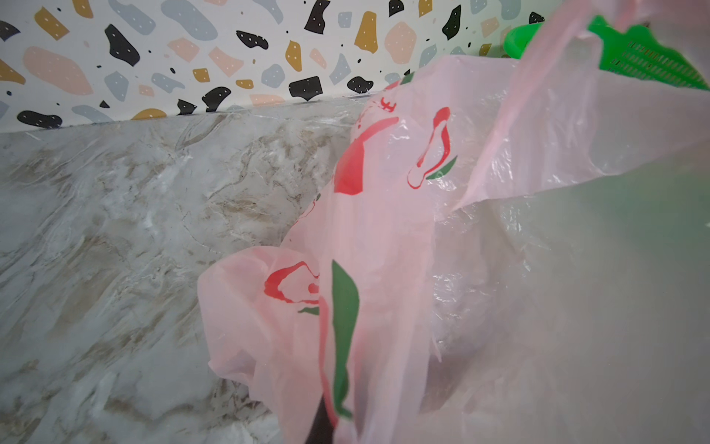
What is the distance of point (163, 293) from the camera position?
0.791 ft

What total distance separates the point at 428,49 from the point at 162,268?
19.85 inches

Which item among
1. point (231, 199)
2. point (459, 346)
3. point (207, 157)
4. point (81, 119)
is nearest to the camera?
point (459, 346)

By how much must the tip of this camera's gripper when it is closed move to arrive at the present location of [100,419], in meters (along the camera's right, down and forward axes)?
(-0.194, 0.085, 0.096)

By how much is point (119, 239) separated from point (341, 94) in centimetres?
38.2

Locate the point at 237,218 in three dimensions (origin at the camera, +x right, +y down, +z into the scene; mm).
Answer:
(-131, -14, 288)

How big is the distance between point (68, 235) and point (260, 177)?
0.676ft

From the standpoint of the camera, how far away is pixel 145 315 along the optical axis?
0.231 m

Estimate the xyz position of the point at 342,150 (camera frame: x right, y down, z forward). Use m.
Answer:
(-0.011, -0.107, 0.352)

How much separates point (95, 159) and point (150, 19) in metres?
0.179

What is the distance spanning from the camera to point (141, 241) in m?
0.268

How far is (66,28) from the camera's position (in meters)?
0.292

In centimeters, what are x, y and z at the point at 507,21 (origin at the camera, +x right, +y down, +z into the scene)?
(27.7, -34.8, 44.0)

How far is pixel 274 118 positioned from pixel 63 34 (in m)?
0.245

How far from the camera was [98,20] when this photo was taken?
295mm

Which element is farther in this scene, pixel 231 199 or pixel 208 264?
pixel 231 199

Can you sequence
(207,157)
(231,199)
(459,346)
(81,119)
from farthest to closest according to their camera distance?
(81,119), (207,157), (231,199), (459,346)

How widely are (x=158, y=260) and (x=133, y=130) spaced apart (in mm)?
219

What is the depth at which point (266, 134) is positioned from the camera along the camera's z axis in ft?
1.191

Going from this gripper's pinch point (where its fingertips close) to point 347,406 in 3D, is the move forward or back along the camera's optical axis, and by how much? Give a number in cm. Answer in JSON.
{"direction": "back", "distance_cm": 2.7}

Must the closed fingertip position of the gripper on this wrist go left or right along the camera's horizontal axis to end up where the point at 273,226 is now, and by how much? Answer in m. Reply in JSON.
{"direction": "left", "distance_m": 0.089}

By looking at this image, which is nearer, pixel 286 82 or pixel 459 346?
pixel 459 346

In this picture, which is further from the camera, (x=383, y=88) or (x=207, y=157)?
(x=383, y=88)

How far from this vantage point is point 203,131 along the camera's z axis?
36.0 centimetres

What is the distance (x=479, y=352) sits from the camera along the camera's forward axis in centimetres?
23.6

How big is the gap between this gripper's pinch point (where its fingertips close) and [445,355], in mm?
175

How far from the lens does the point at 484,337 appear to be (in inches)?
9.57
